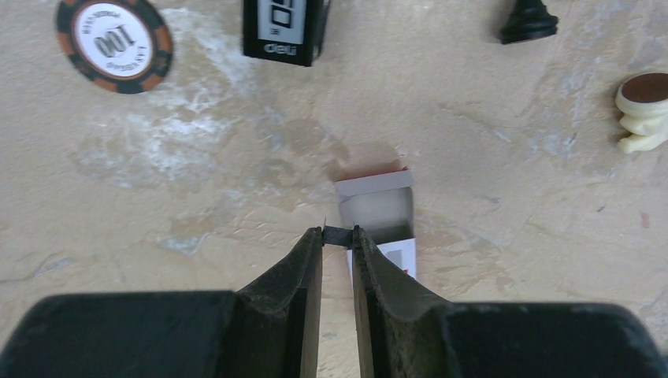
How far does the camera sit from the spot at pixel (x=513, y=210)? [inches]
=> 7.7 inches
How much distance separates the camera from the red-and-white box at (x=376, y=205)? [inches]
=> 7.0 inches
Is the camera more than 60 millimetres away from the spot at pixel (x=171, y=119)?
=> yes
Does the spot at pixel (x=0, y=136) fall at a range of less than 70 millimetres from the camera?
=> no
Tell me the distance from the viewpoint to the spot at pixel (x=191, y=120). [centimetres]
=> 15.1 centimetres
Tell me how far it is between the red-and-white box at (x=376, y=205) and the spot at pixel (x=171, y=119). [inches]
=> 4.1 inches
